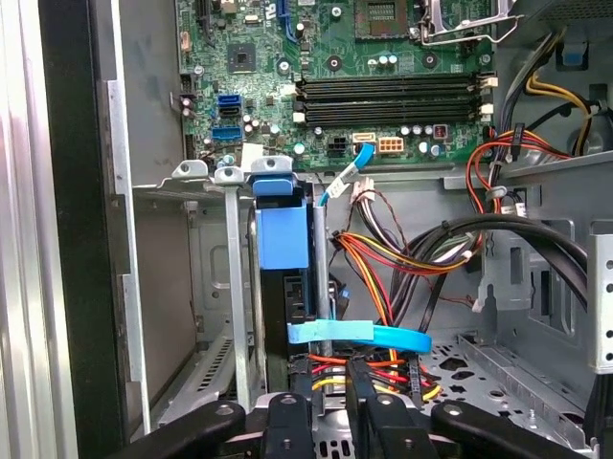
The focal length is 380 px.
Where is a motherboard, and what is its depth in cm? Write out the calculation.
Position in the image: (305, 80)
Edges: (182, 85), (488, 85)
Size in the image = 488 − 182 = 306 px
Physical size ≈ 23.4 cm
Depth = focal length × physical size / size in the image = 380 × 23.4 / 306 = 29.1 cm
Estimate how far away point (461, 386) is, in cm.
24.4
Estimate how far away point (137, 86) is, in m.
0.219
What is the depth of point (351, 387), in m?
0.135
